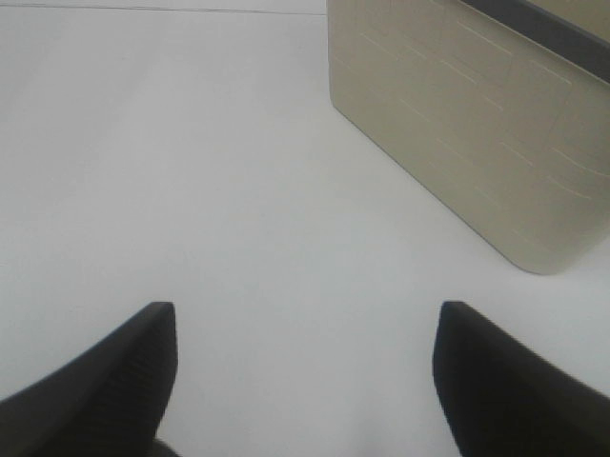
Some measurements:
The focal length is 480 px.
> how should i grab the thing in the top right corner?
pinch one wall near the rim
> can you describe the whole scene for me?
the view looks down on a mostly empty white surface with a beige, box-like container partly in frame at the top right. two dark, blurry gripper fingers poke in from the bottom corners, and nothing is held between them.
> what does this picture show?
a beige box-like container sits on a plain white surface, with two dark gripper fingers at the bottom of the view.
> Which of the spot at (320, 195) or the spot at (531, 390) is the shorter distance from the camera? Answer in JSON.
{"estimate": "spot at (531, 390)"}
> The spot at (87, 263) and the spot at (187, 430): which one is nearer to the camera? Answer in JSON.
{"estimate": "spot at (187, 430)"}
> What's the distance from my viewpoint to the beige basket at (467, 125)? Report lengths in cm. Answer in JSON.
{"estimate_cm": 37.3}
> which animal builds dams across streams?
beavers build dams out of branches and mud.
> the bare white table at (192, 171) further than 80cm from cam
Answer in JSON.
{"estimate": false}
